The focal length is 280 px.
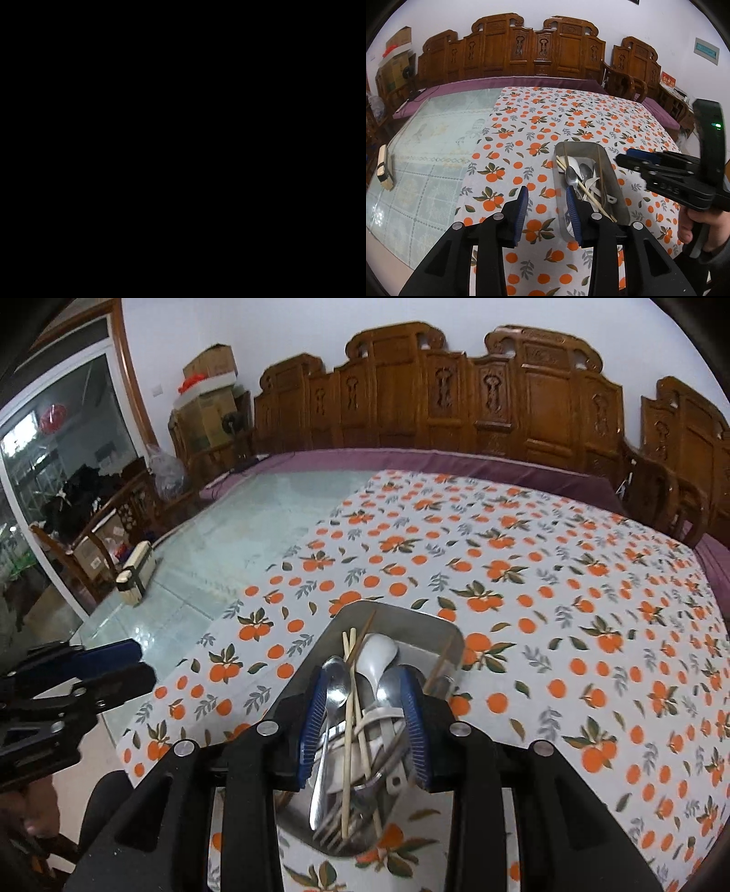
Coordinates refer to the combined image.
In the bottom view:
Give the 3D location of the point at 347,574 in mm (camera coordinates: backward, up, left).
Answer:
(-386, 44, 22)

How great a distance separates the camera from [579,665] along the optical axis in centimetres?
22.7

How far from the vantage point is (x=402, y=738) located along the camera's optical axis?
8.00 inches

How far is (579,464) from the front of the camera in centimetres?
77.8

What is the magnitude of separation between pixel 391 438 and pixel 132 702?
54.79 inches

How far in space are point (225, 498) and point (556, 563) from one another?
914mm

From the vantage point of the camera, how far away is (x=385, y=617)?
27.2 cm

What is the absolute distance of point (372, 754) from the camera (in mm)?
211

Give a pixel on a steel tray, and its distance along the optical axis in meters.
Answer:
[413, 617], 0.254 meters

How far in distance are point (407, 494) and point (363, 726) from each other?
0.477 m

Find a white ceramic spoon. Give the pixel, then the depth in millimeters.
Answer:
(376, 651), 261 millimeters

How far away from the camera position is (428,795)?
184 millimetres

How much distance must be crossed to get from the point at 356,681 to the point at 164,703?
26.0 centimetres

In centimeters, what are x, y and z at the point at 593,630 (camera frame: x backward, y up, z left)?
(-24.9, -2.9, -27.0)

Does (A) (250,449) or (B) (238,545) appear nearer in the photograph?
(B) (238,545)

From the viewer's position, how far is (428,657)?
26.9 centimetres

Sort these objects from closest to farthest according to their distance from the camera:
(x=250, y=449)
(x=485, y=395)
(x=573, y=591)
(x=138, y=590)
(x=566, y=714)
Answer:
1. (x=566, y=714)
2. (x=573, y=591)
3. (x=138, y=590)
4. (x=485, y=395)
5. (x=250, y=449)

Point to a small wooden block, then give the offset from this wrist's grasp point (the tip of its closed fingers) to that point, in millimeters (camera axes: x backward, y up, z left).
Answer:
(136, 572), offset (-341, 113, 503)

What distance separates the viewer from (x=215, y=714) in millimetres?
265

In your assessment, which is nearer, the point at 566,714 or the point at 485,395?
the point at 566,714
